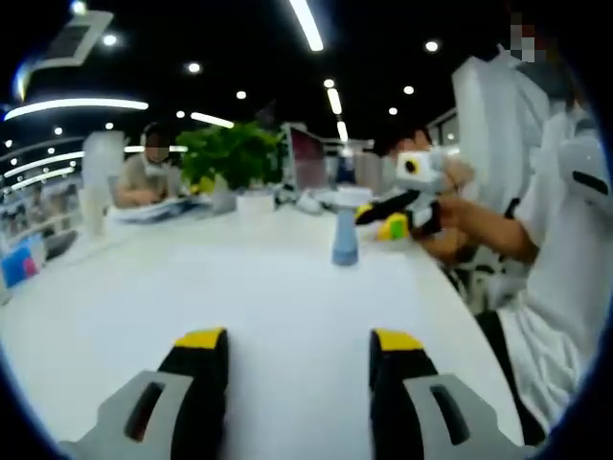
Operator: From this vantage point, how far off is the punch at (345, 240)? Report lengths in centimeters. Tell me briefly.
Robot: I'd say 22.6 cm.
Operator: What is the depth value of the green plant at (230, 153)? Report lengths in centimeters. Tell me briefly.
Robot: 44.7 cm or so.
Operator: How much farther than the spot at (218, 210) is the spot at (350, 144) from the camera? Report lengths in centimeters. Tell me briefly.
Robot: Approximately 468.1 cm.
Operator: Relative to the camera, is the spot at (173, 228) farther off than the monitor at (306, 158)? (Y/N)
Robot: N.
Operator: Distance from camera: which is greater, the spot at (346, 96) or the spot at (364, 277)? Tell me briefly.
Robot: Farther: the spot at (346, 96)
